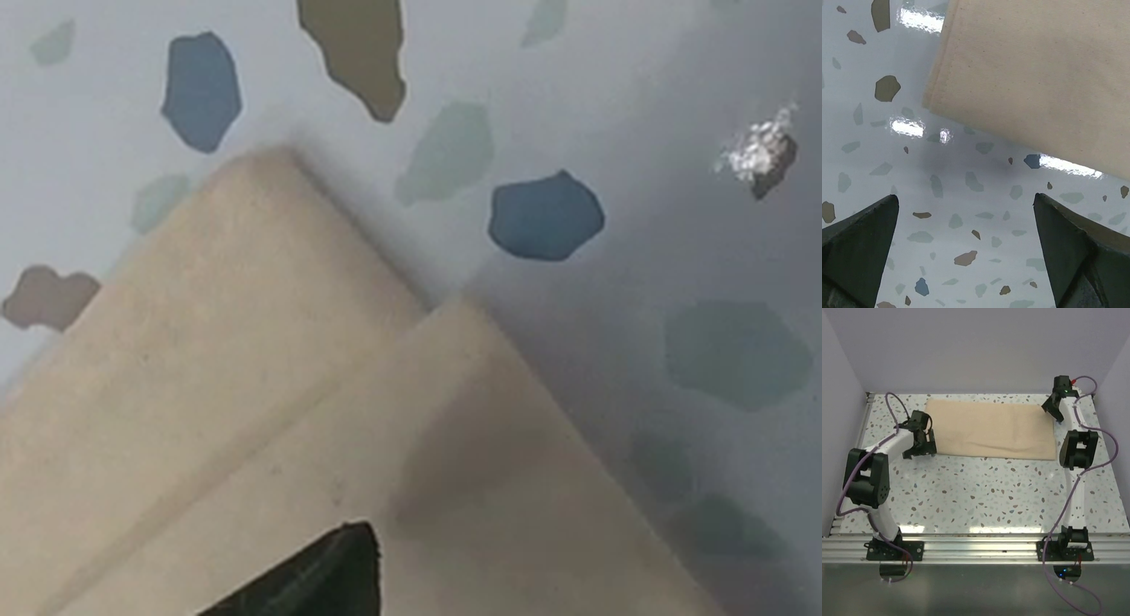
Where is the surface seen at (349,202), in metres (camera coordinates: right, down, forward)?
(-0.008, -0.015, 0.167)

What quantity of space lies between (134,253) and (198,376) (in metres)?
0.02

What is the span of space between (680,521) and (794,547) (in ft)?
0.05

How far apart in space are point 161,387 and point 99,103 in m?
0.04

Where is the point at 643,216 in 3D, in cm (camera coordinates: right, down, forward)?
(3.1, -1.2, 15.2)

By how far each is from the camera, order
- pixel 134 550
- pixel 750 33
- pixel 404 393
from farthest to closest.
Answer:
1. pixel 134 550
2. pixel 404 393
3. pixel 750 33

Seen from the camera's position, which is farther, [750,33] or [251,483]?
[251,483]

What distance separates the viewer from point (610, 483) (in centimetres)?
16.1

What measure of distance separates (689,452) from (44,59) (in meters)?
0.11

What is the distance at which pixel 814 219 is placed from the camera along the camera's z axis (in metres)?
0.14

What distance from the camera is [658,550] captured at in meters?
0.16

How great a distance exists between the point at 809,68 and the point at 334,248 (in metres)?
0.07

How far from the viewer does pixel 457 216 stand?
16.2 centimetres

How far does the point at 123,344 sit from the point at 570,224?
72mm

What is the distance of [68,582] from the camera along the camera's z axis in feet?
0.65

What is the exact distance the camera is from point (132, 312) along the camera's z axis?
18.3 cm

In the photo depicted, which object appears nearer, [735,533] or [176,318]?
[735,533]

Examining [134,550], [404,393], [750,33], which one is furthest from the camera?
[134,550]

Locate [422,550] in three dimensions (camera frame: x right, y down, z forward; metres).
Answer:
(0.002, 0.037, 0.173)

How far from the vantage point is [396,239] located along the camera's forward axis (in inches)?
6.52

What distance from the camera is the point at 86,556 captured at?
195mm

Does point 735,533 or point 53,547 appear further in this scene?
point 53,547

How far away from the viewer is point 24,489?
0.20 meters
